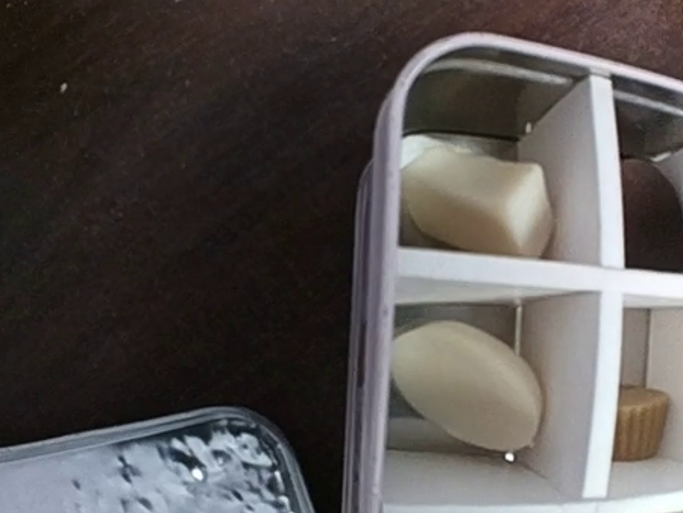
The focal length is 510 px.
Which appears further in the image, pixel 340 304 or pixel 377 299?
pixel 340 304

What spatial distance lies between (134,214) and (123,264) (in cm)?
1.6

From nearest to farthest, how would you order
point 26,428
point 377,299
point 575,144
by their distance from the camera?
point 377,299 → point 575,144 → point 26,428

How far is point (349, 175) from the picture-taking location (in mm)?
149

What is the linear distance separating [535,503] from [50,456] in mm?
145

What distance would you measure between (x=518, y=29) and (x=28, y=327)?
7.47 inches

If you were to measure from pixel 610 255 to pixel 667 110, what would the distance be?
1.88 inches

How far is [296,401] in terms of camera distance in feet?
0.472

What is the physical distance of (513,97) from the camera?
0.109 m

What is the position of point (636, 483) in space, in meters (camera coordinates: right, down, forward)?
(0.065, 0.050, 0.092)

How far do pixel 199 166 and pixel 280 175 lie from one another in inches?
0.99

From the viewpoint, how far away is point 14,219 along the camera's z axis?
14.9 centimetres

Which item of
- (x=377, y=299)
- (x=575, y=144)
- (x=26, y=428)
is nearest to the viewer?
(x=377, y=299)

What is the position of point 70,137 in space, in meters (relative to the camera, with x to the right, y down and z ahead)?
(-0.090, -0.040, 0.151)

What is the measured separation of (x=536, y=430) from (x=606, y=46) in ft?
0.434

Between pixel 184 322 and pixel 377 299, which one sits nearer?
pixel 377 299

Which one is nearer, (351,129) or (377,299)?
(377,299)

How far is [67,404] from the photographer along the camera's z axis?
0.472ft

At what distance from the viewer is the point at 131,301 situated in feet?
0.480

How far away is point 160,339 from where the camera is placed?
0.145 meters

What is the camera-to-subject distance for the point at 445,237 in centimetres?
11.2

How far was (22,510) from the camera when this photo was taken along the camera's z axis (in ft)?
0.456

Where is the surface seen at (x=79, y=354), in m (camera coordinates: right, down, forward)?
(-0.083, 0.030, 0.145)
